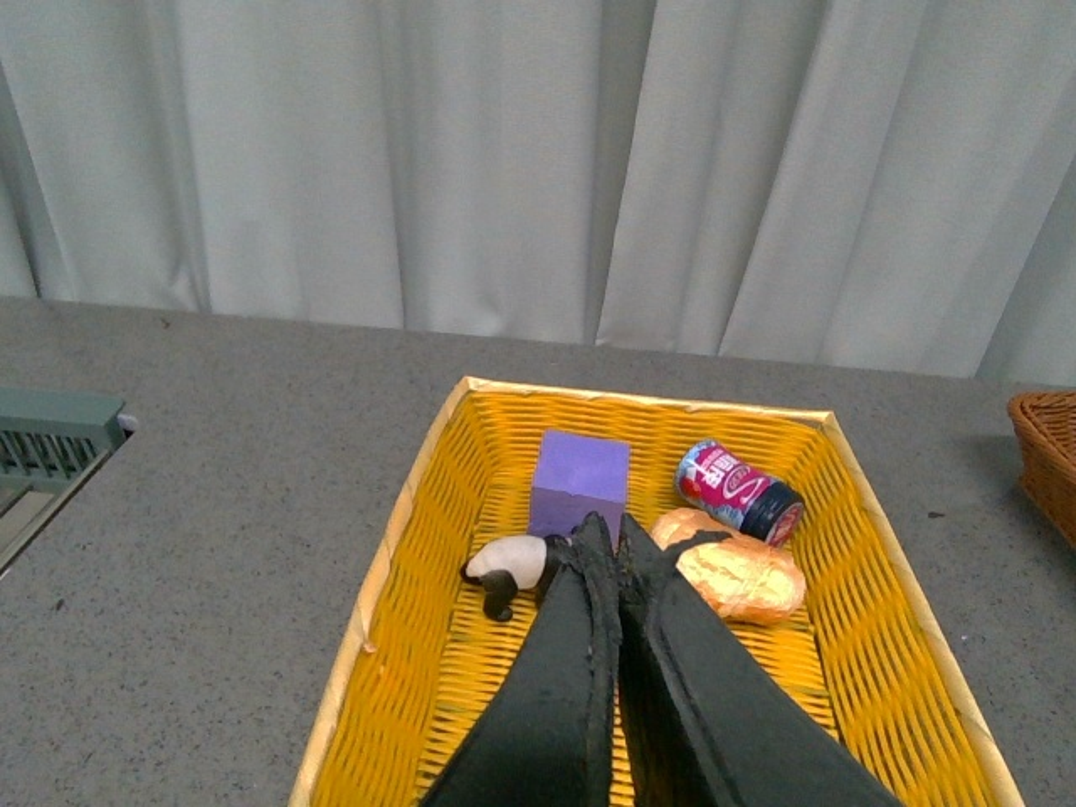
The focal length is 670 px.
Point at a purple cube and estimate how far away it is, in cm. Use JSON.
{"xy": [580, 481], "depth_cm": 41.3}
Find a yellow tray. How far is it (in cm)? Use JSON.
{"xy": [406, 557], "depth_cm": 37.6}
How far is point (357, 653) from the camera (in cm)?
30.8
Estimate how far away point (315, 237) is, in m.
0.649
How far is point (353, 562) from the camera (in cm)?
44.2
